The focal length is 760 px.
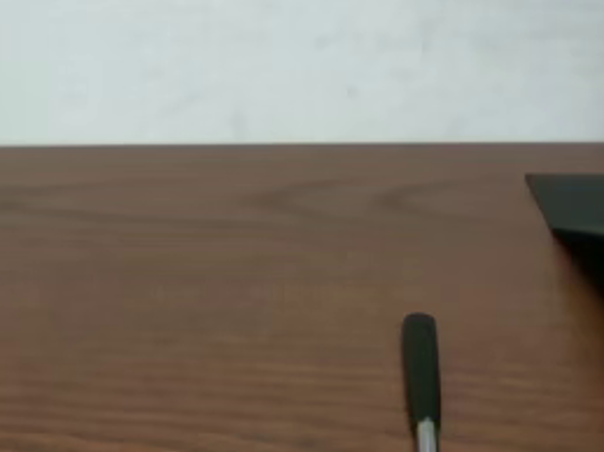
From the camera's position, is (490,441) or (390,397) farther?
(390,397)

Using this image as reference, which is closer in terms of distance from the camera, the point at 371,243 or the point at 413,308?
the point at 413,308

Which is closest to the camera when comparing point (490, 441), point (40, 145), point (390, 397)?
point (490, 441)

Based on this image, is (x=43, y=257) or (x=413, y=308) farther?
(x=43, y=257)

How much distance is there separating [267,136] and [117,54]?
5.12 inches

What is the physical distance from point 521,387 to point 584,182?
8.93 inches

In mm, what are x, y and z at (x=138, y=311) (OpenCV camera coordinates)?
(-91, 48, 419)

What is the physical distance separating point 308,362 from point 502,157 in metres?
0.29

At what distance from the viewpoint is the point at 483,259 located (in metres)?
0.46

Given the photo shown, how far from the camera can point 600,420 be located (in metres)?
0.34

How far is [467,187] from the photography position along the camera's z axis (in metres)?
0.55

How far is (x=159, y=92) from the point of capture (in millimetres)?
591

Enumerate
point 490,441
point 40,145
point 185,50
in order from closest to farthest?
1. point 490,441
2. point 185,50
3. point 40,145

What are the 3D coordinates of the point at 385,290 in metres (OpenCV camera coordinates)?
(0.047, 0.037, 0.434)

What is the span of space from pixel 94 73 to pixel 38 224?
141mm

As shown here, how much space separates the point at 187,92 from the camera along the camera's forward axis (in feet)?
1.94

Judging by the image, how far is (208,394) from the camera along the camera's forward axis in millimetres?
358

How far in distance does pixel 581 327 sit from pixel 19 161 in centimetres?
43.5

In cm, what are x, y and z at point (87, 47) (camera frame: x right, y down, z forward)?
(-16.4, -13.5, 57.6)

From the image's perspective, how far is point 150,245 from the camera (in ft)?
1.58

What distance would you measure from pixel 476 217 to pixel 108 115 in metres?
0.30

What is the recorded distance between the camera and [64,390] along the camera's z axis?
0.36 m

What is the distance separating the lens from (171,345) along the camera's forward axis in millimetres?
391
